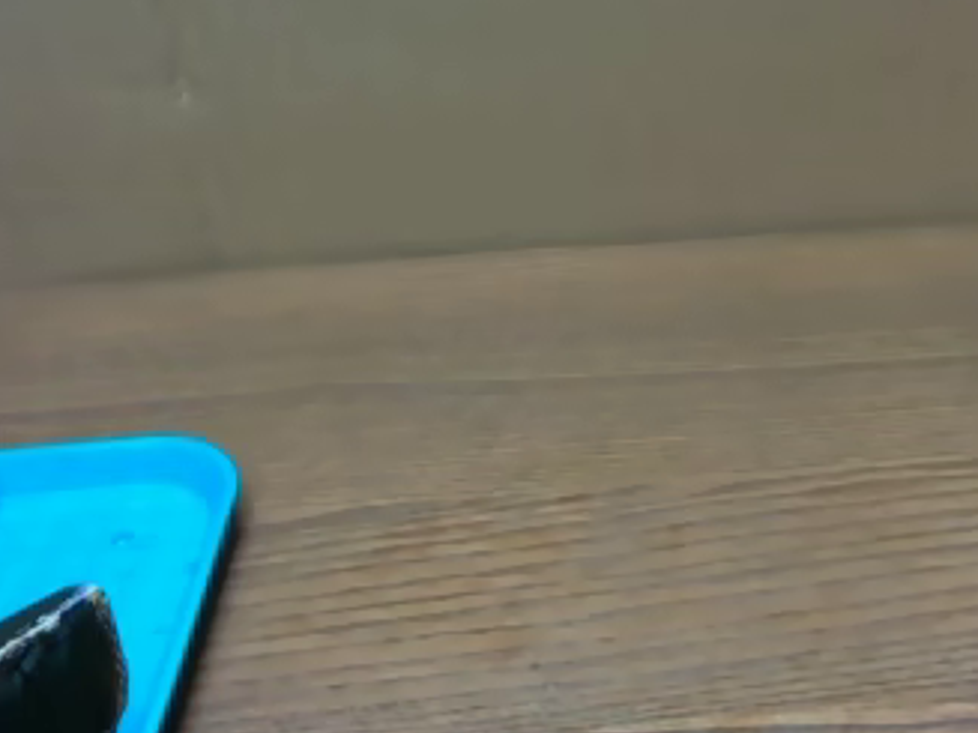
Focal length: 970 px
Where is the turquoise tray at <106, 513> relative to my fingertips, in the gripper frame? You'd move 7.9 inches left, 7.2 inches down and 10.0 inches forward.
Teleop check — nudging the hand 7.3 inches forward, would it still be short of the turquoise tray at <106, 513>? yep
